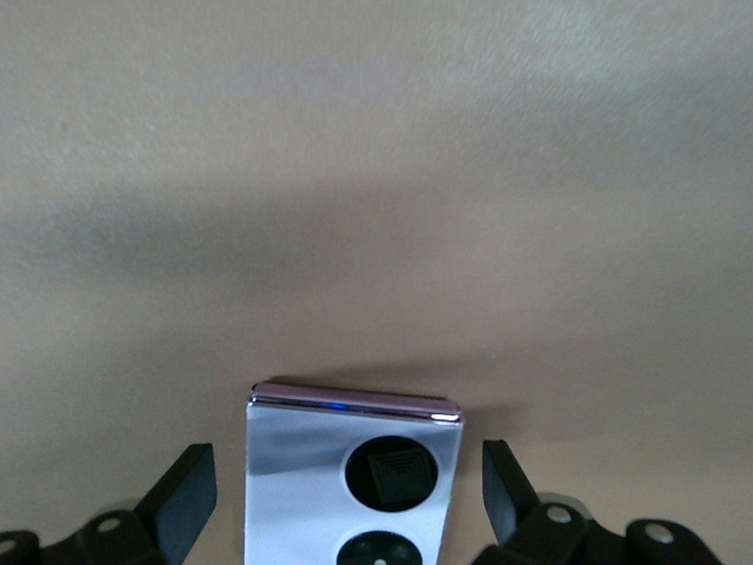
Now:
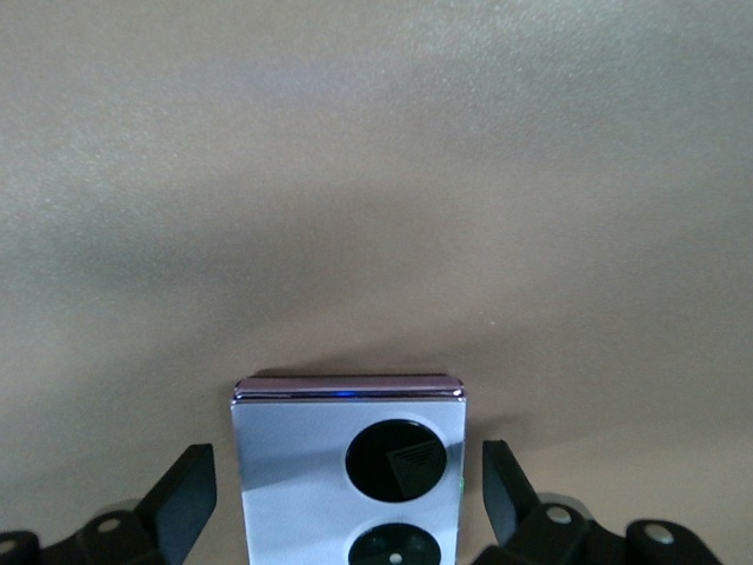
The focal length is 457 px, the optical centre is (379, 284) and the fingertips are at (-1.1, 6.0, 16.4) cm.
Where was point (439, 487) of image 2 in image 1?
[428, 503]
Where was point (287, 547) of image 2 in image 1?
[281, 545]
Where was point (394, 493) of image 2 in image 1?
[386, 504]
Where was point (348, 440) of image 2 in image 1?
[349, 450]
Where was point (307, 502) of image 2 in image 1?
[305, 504]
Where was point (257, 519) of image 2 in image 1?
[257, 517]
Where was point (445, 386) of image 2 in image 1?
[444, 410]
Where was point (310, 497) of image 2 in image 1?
[307, 500]
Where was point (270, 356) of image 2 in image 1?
[284, 363]
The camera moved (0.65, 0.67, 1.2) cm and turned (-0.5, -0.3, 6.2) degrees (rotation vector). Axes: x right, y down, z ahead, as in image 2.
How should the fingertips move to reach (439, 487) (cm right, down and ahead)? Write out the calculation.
In image 1: (428, 503)
Lens distortion: small
Corrected for the turn = (428, 503) rotated by (0.5, 0.3, -6.2) degrees = (453, 492)
Shift in x = 453 − 439 = 14 px
Pixels from centre = 453 − 379 = 74 px
Depth = (focal length × move right − pixels from centre × move ahead) ÷ shift = (457 × 0.65 − 74 × 1.2) ÷ 14 = (297.05 − 88.8) ÷ 14 = 208.25 ÷ 14 = 14.9 cm
Right of the camera = (x − centre x) × depth ÷ focal length = (439 − 379) × 14.9 ÷ 457 = 2.0 cm
Down from the camera = (y − centre y) × depth ÷ focal length = (487 − 284) × 14.9 ÷ 457 = 6.6 cm
Offset = (right, down, depth) − fingertips = (2.0, 6.6, 14.9) − (-1.1, 6.0, 16.4) = (3.1, 0.6, -1.5) cm
Would closing now pinch that exact spot? maybe
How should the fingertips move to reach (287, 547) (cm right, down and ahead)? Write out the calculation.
In image 1: (281, 545)
Lens distortion: small
Corrected for the turn = (281, 545) rotated by (0.5, 0.3, -6.2) degrees = (312, 548)
Shift in x = 312 − 287 = 25 px
Pixels from centre = 312 − 379 = -67 px
Depth = (focal length × move right − pixels from centre × move ahead) ÷ shift = (457 × 0.65 − (-67) × 1.2) ÷ 25 = (297.05 − (-80.4)) ÷ 25 = 377.45 ÷ 25 = 15.1 cm
Right of the camera = (x − centre x) × depth ÷ focal length = (287 − 379) × 15.1 ÷ 457 = -3.0 cm
Down from the camera = (y − centre y) × depth ÷ focal length = (547 − 284) × 15.1 ÷ 457 = 8.7 cm
Offset = (right, down, depth) − fingertips = (-3.0, 8.7, 15.1) − (-1.1, 6.0, 16.4) = (-1.9, 2.7, -1.3) cm
Would closing now pinch that exact spot? no
